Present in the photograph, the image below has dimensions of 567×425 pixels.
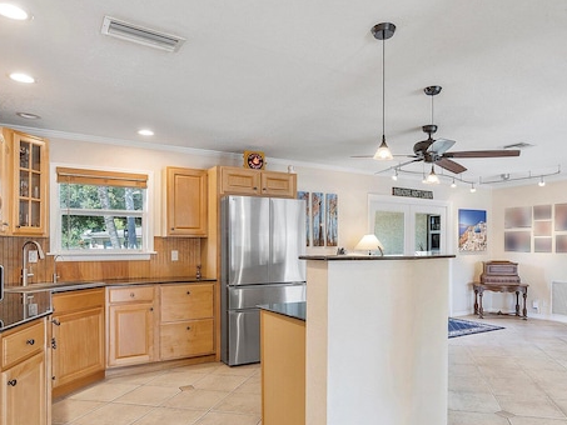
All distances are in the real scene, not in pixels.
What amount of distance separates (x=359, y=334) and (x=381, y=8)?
5.28 ft

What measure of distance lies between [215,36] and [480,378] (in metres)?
3.64

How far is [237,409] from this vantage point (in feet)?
10.2

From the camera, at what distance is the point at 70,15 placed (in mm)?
2286

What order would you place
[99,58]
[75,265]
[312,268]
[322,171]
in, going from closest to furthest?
[312,268] < [99,58] < [75,265] < [322,171]

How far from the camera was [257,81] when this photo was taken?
3070mm

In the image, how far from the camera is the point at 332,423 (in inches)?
69.2

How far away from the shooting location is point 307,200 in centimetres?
577

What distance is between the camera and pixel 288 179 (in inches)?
196

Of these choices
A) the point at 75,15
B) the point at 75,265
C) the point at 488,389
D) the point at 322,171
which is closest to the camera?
the point at 75,15

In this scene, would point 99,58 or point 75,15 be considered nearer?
point 75,15

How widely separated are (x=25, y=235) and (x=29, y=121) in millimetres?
1097

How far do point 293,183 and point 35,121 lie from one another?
265 cm

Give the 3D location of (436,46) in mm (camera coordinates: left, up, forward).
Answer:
(-912, 975, 2431)

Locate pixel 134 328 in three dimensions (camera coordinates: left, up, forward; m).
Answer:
(1.47, -1.17, 4.09)

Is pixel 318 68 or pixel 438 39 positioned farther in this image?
pixel 318 68

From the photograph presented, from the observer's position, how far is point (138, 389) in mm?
3650

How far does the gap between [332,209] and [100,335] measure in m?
3.43

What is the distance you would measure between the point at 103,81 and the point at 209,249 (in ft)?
7.17

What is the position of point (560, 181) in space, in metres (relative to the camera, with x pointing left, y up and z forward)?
(-4.67, 0.51, 6.56)

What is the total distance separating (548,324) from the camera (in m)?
6.13

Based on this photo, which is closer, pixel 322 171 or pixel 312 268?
pixel 312 268

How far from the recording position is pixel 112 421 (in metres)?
2.95
